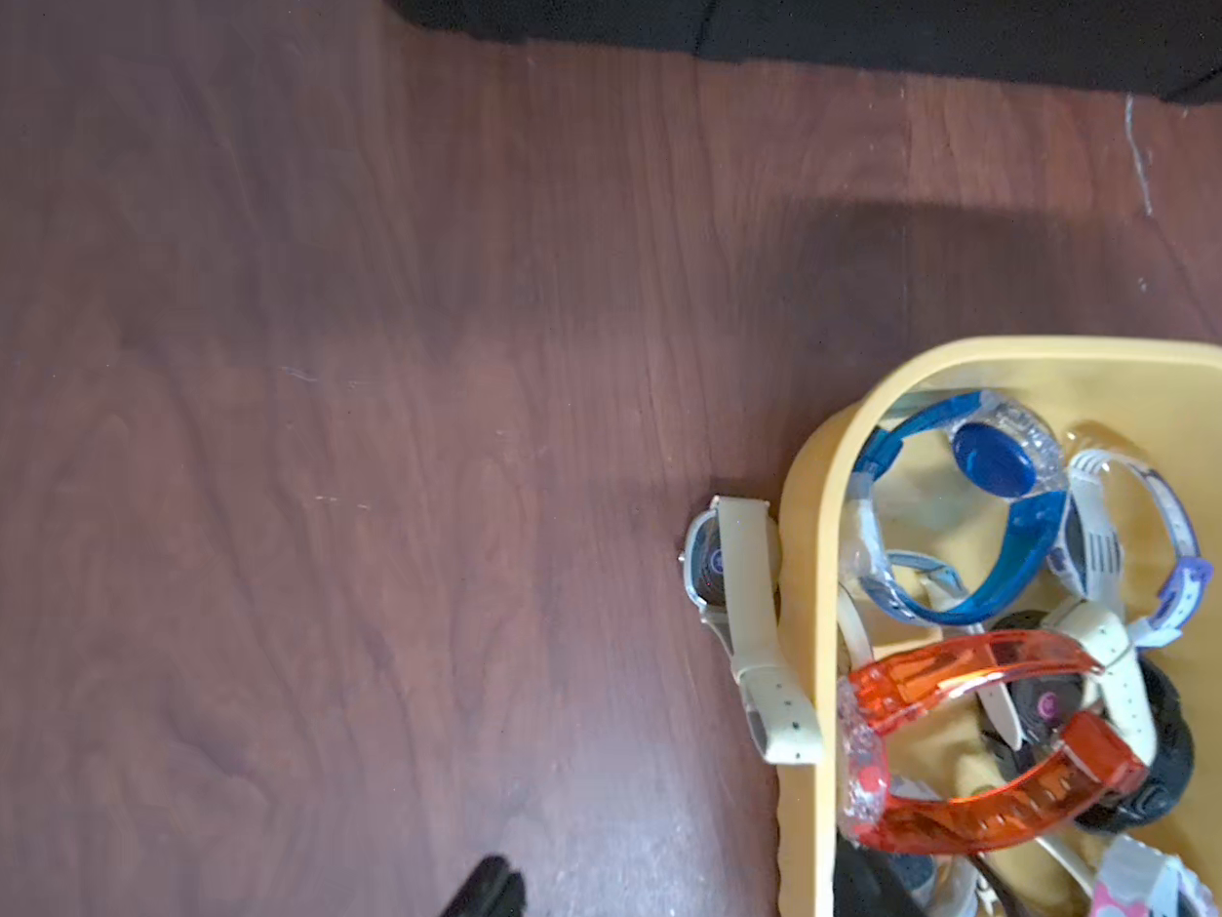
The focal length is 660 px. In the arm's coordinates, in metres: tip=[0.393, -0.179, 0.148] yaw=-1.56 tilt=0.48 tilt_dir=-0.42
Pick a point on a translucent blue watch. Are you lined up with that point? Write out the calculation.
Translucent blue watch: at (1007, 453)
Going straight down, the gripper lands at: (605, 636)
Error right in the picture ≈ 0.132 m
Error up in the picture ≈ 0.060 m
Picture right, in the arm's axes = (cos(yaw), sin(yaw)) = (cos(-1.56), sin(-1.56)) = (0.011, -1.000)
Picture up, in the arm's axes = (-sin(yaw), cos(yaw)) = (1.000, 0.011)
Move = error right * picture right + error up * picture up = 0.132 * (0.011, -1.000) + 0.060 * (1.000, 0.011) = (0.061, -0.131) m
Target = tip + move = (0.393, -0.179) + (0.061, -0.131) = (0.454, -0.310) m
Length of the move = sqrt(0.061^2 + (-0.131)^2) = 0.145 m
Lined up (within 0.02 m)? 0.145 >= 0.02, so no
